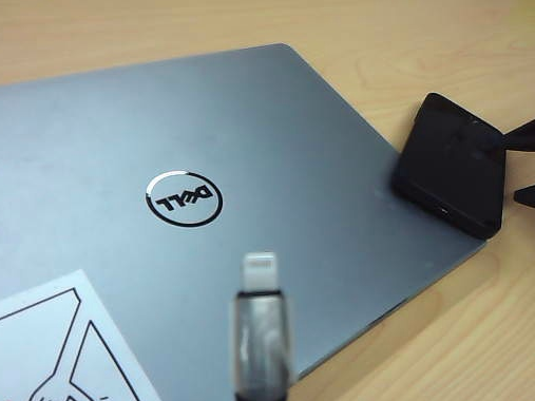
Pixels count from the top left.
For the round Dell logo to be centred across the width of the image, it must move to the right.
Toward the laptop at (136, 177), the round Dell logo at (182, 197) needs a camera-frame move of 1 in left, 0 in up and 0 in back.
